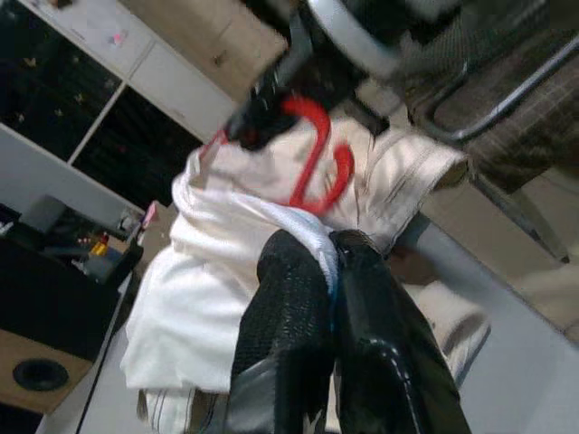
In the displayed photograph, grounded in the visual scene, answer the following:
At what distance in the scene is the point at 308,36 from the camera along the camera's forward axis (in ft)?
0.602

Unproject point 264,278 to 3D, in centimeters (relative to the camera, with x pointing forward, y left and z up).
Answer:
(7.1, 0.5, -1.2)

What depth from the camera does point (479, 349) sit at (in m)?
0.200

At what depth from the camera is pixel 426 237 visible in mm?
274

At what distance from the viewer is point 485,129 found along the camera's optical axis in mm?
733

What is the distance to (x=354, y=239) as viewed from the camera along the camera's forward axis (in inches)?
3.08

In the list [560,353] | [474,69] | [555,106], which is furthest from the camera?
[474,69]

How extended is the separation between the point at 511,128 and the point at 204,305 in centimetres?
69.3

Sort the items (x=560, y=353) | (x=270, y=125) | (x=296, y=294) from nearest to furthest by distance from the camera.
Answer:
(x=296, y=294) → (x=560, y=353) → (x=270, y=125)

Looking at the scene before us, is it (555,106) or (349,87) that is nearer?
(349,87)

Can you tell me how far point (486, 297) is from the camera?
21.3 centimetres

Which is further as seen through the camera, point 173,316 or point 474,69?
point 474,69

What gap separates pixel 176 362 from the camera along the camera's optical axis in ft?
0.895

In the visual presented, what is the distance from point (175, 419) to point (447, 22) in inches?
12.34

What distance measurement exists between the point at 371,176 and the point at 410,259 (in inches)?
3.89

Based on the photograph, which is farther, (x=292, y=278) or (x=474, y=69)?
(x=474, y=69)

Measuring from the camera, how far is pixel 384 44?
7.05 inches

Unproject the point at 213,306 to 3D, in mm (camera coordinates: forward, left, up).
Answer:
(267, 56, -65)

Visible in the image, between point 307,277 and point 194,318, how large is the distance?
22.6 centimetres

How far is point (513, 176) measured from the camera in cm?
72.8

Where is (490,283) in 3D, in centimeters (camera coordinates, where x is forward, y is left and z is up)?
(21.6, -11.9, -4.0)

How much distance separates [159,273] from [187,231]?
6.5 cm
